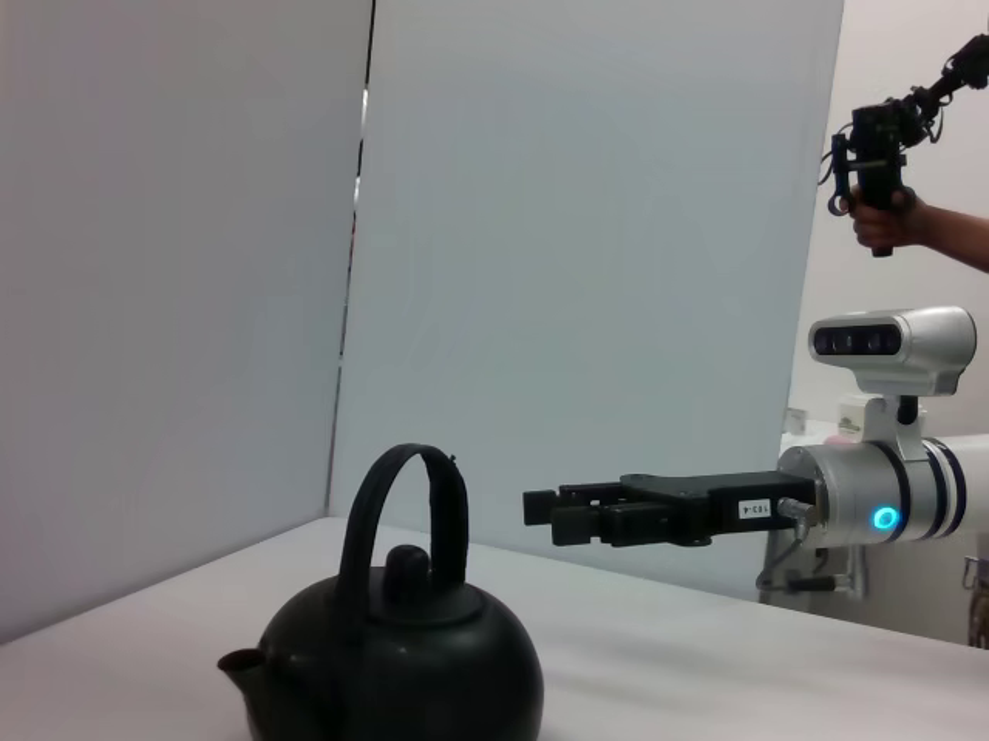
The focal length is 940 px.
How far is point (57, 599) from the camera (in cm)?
57.9
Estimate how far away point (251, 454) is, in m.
0.76
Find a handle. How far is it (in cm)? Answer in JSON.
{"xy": [448, 490], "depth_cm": 45.2}
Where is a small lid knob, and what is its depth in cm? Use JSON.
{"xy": [407, 567], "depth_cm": 41.6}
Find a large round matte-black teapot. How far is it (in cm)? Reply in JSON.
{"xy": [396, 652], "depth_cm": 38.3}
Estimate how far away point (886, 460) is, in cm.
57.7
